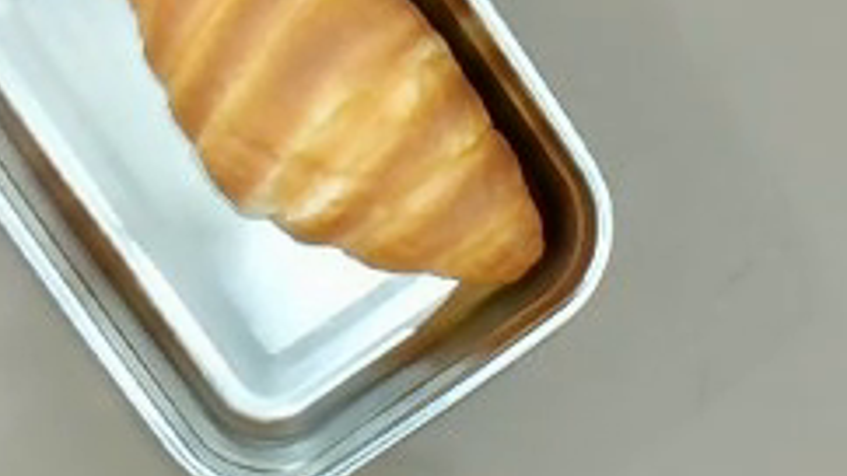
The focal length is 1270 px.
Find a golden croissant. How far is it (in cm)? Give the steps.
Position in the image: (316, 89)
Edge pixels: (200, 160), (423, 22)
Span in the image = √((423 - 200)² + (160 - 22)²) = 262 px
True span ≈ 6.7 cm
Distance from the camera = focal length × true span / span in the image = 1270 × 6.7 / 262 = 32.5 cm
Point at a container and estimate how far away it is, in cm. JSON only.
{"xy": [274, 362], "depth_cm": 36.5}
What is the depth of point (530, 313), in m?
0.32
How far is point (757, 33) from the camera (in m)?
0.36
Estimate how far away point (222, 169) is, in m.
0.33
